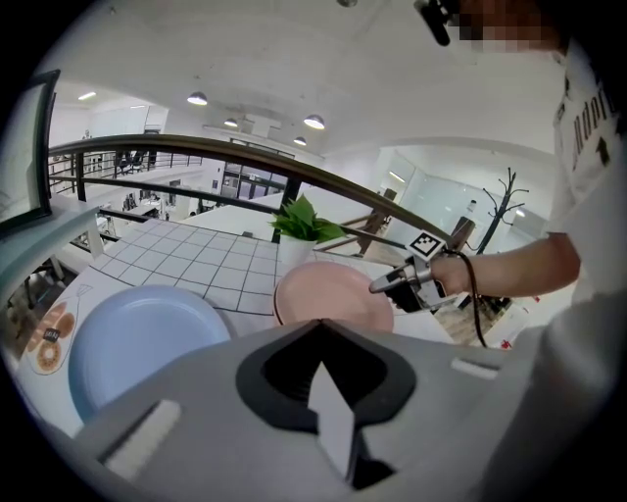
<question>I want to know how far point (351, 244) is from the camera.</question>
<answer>The z-distance from the camera to point (351, 244) is 264.6 centimeters.</answer>
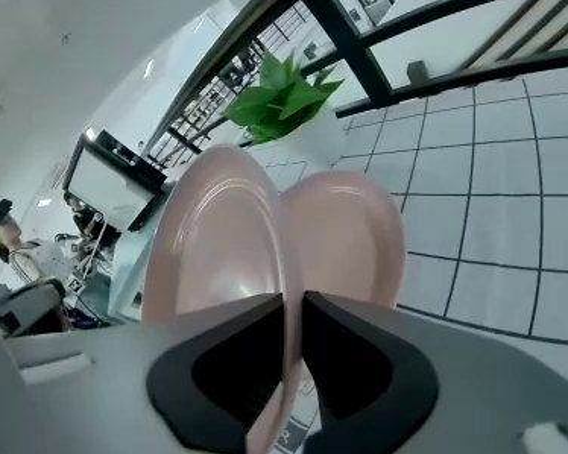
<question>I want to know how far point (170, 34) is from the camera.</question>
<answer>The z-distance from the camera to point (170, 34) is 321.8 centimeters.</answer>
